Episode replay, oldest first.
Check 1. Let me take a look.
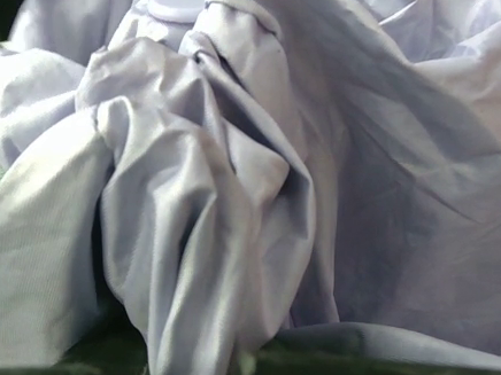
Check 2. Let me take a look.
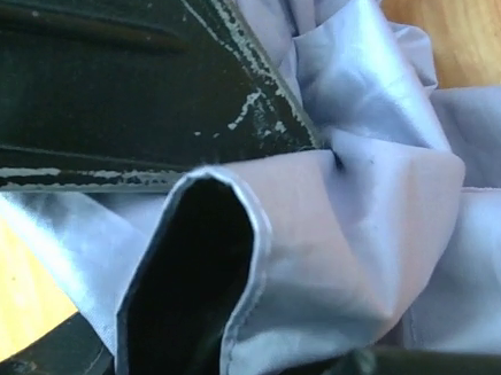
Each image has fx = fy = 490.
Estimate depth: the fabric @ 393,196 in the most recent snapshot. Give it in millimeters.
approx. 83 millimetres
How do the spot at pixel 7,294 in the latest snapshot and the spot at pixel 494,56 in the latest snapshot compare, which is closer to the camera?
the spot at pixel 494,56 in the latest snapshot
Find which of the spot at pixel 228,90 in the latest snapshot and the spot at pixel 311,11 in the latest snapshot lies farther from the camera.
the spot at pixel 311,11 in the latest snapshot
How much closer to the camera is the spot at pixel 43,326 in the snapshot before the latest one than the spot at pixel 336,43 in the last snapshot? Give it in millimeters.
44 millimetres
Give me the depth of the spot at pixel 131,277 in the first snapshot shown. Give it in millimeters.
approx. 80 millimetres
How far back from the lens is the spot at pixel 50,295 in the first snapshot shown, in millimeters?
approx. 78 millimetres
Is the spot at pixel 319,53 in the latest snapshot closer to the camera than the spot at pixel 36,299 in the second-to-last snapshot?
no
